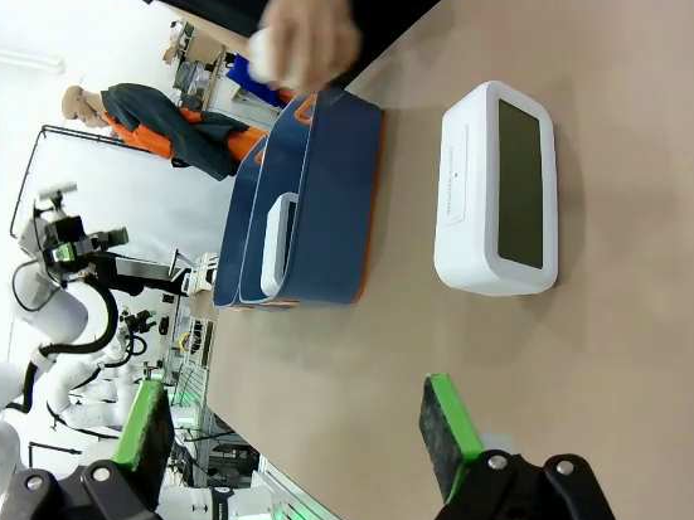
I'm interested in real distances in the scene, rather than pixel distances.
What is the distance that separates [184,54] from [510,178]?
162.55 inches

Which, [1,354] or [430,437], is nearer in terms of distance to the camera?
[430,437]

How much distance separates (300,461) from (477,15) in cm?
58.1

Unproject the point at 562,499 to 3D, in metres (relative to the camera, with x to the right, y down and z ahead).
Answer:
(0.049, 0.054, 0.085)

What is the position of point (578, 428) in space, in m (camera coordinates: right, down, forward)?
(0.141, 0.102, 0.239)

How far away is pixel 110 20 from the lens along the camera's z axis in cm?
333.8

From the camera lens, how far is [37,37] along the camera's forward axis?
3228 mm

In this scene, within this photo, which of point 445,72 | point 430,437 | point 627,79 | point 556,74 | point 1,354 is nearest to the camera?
point 430,437

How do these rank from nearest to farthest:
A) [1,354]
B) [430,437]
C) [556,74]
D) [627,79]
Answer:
[430,437] → [627,79] → [556,74] → [1,354]

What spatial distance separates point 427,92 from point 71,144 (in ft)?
12.819

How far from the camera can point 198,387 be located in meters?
2.104

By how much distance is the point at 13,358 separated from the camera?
303.0 centimetres

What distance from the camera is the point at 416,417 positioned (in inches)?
15.09

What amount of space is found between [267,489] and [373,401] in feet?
2.406

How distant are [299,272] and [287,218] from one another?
127 millimetres

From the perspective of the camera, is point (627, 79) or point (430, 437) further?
point (627, 79)

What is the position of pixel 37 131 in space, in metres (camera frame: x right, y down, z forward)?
(-2.819, -1.182, 3.368)

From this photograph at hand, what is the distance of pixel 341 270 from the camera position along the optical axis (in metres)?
0.502

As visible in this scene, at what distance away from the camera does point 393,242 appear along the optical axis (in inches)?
18.99

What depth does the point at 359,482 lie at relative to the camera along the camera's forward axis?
433mm

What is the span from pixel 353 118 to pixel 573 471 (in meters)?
0.493

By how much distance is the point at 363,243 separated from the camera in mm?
523

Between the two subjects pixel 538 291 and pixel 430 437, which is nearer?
pixel 430 437
